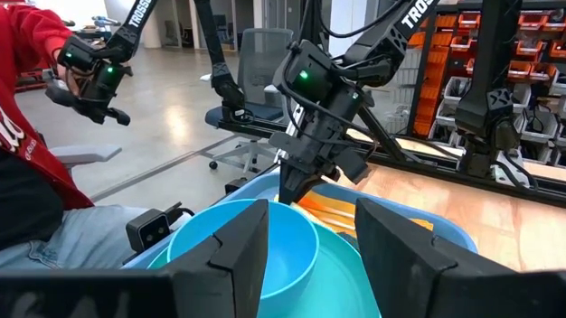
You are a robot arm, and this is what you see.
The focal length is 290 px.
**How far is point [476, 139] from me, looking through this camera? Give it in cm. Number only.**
52.8

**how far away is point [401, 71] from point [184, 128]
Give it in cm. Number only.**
230.7

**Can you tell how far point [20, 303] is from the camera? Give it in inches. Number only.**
1.4

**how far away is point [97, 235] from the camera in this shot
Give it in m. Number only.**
0.675

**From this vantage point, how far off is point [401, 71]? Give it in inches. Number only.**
97.1

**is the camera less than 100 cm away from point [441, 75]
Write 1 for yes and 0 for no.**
0

